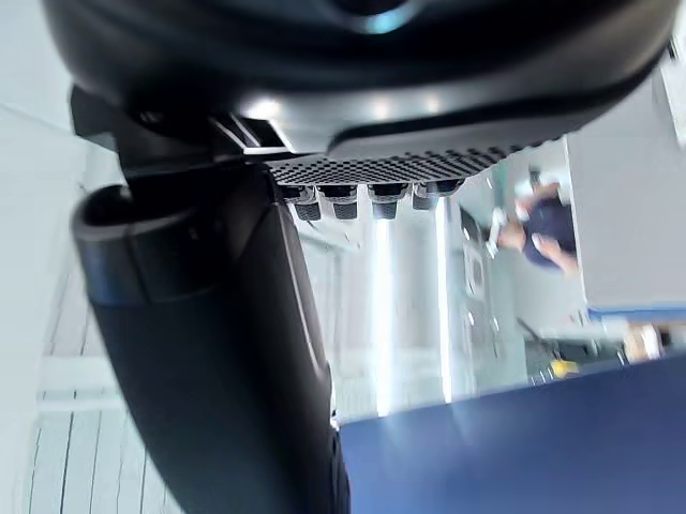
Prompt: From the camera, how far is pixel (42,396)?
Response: about 51.9 inches

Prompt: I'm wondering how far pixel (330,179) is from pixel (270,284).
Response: about 1.5 inches

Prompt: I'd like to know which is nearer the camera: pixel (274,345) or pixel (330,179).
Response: pixel (274,345)

